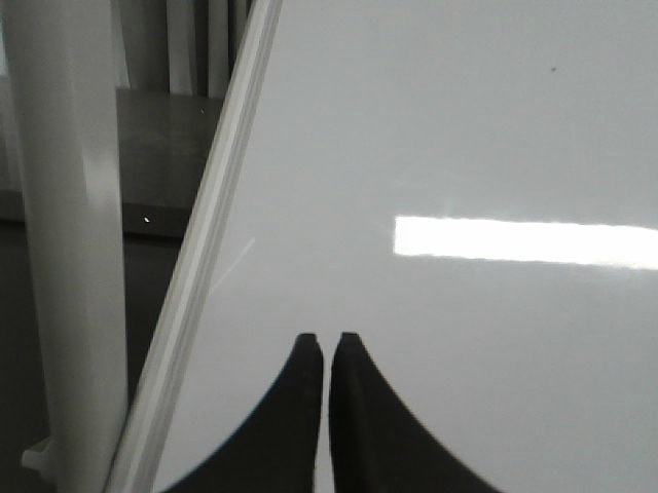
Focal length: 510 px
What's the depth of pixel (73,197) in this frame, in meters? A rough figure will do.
0.16 meters
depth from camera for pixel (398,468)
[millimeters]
66 millimeters
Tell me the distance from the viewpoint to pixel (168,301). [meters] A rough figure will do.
0.25 meters
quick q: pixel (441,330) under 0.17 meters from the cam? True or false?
False
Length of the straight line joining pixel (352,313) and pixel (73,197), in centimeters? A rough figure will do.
14 centimeters
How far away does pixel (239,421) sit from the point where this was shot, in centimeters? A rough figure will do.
24 centimeters
